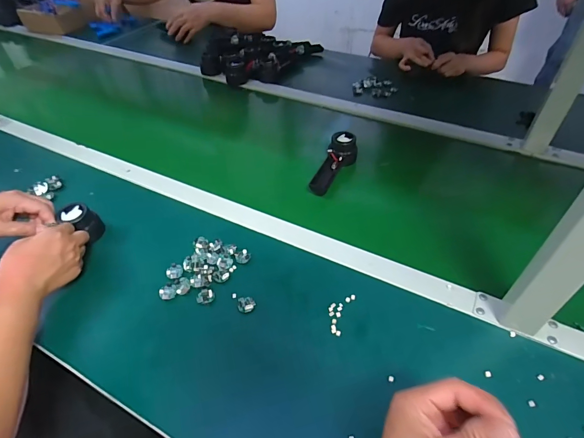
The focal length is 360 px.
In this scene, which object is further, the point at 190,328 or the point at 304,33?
the point at 304,33

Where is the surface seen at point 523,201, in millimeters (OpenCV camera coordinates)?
(548, -41, 843)

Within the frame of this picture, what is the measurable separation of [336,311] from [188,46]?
1.05 metres

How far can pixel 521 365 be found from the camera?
0.43 m

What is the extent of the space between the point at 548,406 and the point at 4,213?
2.435 ft

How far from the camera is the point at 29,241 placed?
467 mm

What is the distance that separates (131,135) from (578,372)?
1.89 meters

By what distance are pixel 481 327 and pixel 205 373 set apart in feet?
1.16

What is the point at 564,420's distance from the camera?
0.39 m

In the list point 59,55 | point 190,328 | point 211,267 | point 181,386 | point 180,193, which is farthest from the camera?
point 59,55

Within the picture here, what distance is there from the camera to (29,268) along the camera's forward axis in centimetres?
45.7

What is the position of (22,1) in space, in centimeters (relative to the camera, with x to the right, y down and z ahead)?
(-94.4, -76.4, 124.9)

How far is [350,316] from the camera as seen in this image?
1.570 ft

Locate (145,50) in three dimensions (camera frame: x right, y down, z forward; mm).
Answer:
(-495, -572, 1207)

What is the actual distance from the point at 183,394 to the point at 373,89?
0.81 meters

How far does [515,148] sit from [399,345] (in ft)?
1.69

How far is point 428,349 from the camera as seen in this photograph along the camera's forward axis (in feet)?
1.45

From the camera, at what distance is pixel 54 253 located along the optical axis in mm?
482

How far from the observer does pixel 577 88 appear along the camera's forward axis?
1.934 feet

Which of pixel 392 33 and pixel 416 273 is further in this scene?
pixel 392 33

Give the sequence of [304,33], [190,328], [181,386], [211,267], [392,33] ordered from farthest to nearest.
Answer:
[304,33] → [392,33] → [211,267] → [190,328] → [181,386]

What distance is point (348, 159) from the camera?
2.319ft
